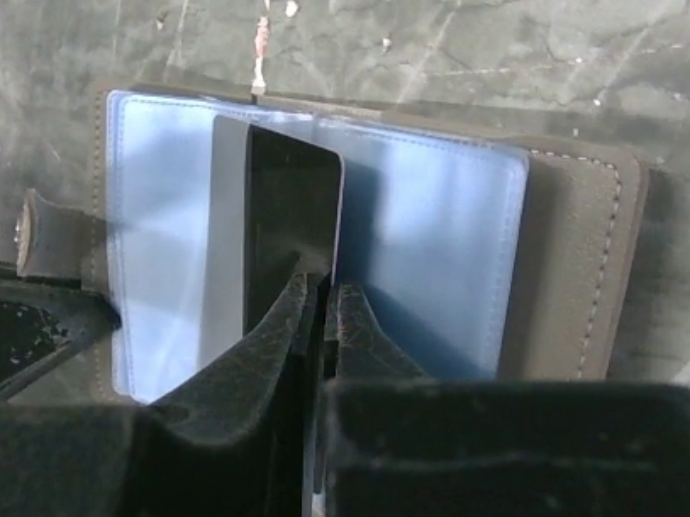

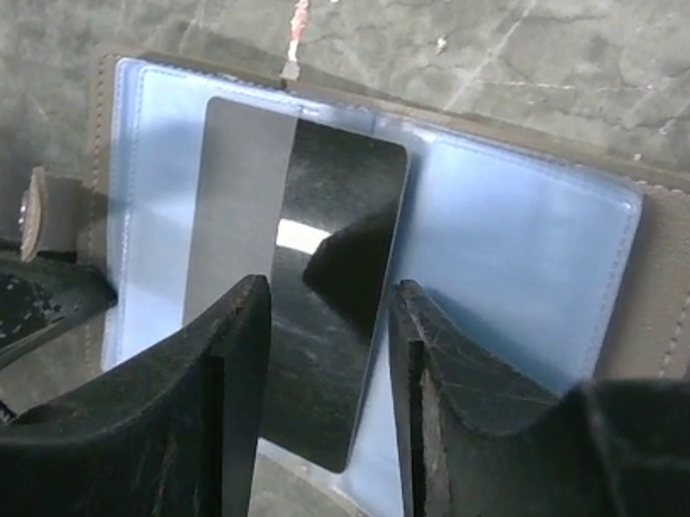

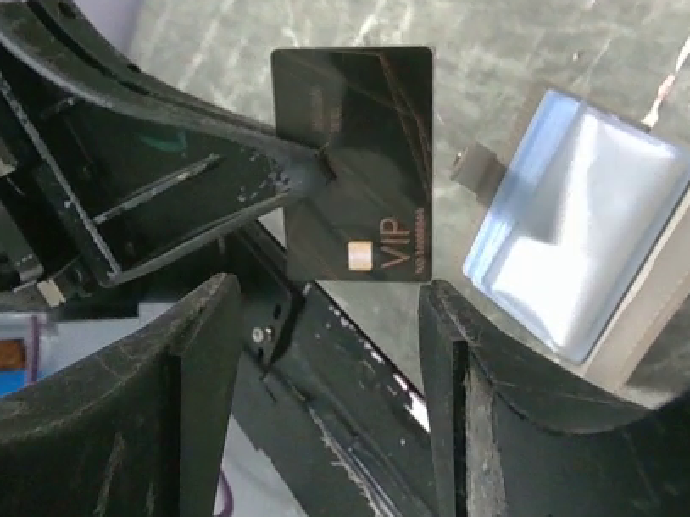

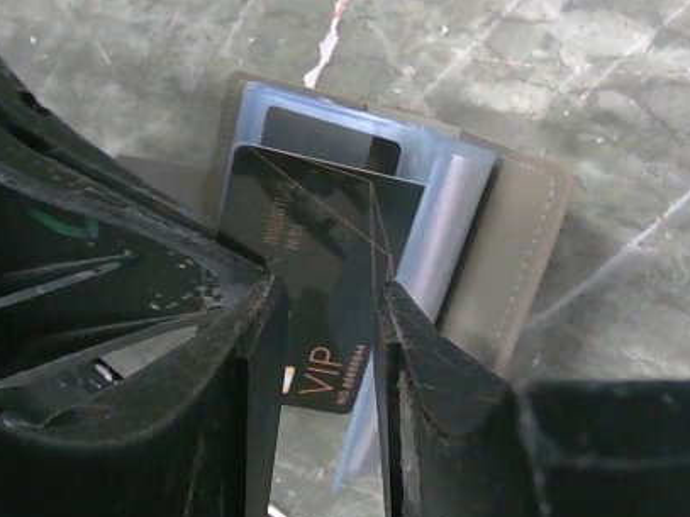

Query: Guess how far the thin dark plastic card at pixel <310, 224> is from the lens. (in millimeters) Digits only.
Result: 180
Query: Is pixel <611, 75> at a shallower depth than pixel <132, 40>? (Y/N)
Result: Y
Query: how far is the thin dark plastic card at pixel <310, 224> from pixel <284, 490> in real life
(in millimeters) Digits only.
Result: 135
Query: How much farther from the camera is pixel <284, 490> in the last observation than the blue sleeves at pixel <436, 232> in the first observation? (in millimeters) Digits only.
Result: 133
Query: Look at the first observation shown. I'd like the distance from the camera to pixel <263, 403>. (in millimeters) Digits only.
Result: 80
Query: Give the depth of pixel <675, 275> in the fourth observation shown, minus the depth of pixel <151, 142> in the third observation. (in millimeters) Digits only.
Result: -34
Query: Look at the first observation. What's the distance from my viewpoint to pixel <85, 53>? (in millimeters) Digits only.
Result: 222
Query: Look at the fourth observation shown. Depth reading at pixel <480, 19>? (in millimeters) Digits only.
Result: 204
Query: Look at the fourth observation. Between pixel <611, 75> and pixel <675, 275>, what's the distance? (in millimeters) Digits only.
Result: 60
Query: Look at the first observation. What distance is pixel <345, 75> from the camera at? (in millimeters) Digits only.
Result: 154
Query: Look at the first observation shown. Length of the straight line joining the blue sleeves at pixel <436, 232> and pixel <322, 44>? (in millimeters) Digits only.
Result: 56
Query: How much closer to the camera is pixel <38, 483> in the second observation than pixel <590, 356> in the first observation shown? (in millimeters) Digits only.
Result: 78
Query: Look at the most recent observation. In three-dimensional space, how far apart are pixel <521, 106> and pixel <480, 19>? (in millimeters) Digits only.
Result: 30
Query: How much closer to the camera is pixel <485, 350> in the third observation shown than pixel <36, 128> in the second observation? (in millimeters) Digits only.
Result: 134
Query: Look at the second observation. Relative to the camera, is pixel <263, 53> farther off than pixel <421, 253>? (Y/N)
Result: Y
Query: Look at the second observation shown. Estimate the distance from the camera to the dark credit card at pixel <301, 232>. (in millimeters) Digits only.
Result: 159
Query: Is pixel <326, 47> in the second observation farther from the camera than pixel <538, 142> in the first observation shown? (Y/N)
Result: Y
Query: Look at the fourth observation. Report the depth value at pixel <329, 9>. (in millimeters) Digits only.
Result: 228
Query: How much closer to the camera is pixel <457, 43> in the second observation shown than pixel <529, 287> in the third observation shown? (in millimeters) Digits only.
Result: 155
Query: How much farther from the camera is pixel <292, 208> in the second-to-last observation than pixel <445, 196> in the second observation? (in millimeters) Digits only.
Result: 99
